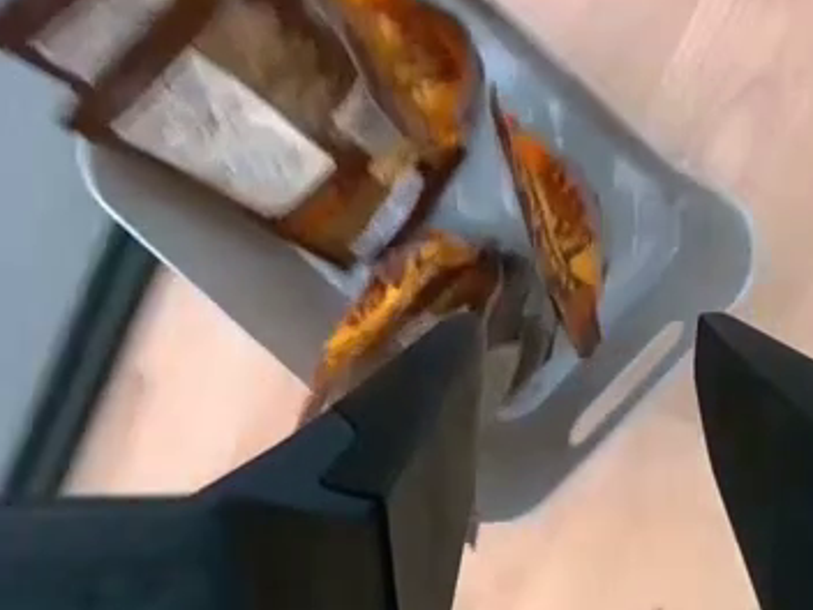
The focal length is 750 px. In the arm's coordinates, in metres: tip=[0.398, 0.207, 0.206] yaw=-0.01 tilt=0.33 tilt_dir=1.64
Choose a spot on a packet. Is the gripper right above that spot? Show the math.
Packet: at (555, 206)
Going straight down, the gripper lands at: (566, 285)
Error right in the image ≈ -0.003 m
Error up in the image ≈ 0.023 m
Image right, in the arm's axes = (cos(yaw), sin(yaw)) = (cos(-0.01), sin(-0.01)) = (1.000, -0.010)
Image up, in the arm's axes = (-sin(yaw), cos(yaw)) = (0.010, 1.000)
Move = error right * image right + error up * image up = -0.003 * (1.000, -0.010) + 0.023 * (0.010, 1.000) = (-0.003, 0.023) m
New position = tip + move = (0.398, 0.207) + (-0.003, 0.023) = (0.395, 0.230) m
Length of the move = sqrt((-0.003)^2 + 0.023^2) = 0.023 m
Lined up (within 0.02 m)? 0.023 >= 0.02, so no
